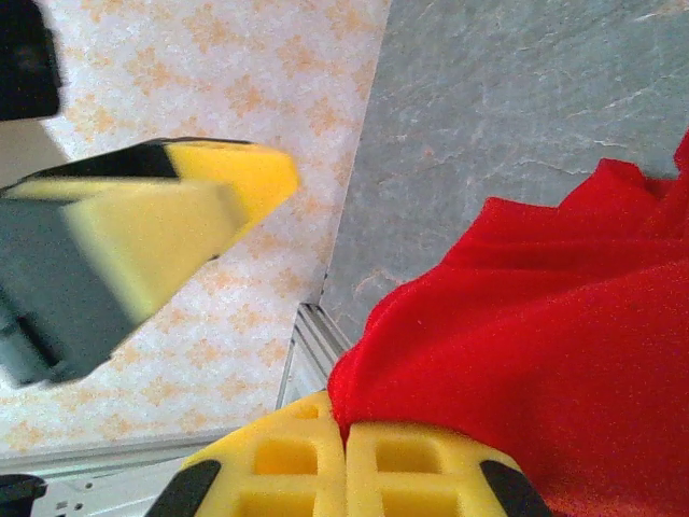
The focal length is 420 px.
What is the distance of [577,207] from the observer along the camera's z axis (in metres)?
0.257

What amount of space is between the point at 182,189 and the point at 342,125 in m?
0.588

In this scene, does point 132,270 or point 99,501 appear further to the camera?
point 99,501

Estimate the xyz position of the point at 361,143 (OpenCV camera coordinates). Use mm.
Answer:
(17, -159, 601)

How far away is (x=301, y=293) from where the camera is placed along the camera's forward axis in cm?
75.5

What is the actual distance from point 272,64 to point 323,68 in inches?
3.05

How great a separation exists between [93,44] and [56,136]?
4.79 inches

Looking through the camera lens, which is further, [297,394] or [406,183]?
[297,394]

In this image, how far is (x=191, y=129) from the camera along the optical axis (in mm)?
587

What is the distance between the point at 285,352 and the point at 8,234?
2.292 feet

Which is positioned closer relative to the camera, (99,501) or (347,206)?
(99,501)

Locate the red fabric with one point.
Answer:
(538, 357)

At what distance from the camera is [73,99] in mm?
519

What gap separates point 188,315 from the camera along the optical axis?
68.2cm

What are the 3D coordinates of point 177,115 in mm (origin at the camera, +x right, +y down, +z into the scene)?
(-236, -191, 573)

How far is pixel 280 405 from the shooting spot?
2.617ft

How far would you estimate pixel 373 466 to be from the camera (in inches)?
2.46

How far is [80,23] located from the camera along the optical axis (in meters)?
0.496
